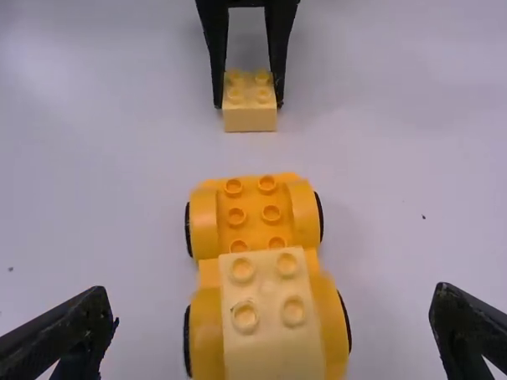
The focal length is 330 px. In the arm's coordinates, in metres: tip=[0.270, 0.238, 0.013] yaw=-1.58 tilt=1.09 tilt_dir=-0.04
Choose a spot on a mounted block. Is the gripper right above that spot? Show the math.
Mounted block: pixel (270, 312)
Going straight down, the gripper lands at: (269, 315)
Error right in the picture ≈ 0.001 m
Error up in the picture ≈ 0.002 m
Picture right, in the arm's axes = (cos(yaw), sin(yaw)) = (cos(-1.58), sin(-1.58)) = (-0.009, -1.000)
Picture up, in the arm's axes = (-sin(yaw), cos(yaw)) = (1.000, -0.009)
Move = error right * picture right + error up * picture up = 0.001 * (-0.009, -1.000) + 0.002 * (1.000, -0.009) = (0.002, -0.001) m
Goal = tip + move = (0.270, 0.238) + (0.002, -0.001) = (0.272, 0.237) m
Length of the move = sqrt(0.002^2 + (-0.001)^2) = 0.002 m
Lined up (within 0.02 m)? 0.002 < 0.02, so yes
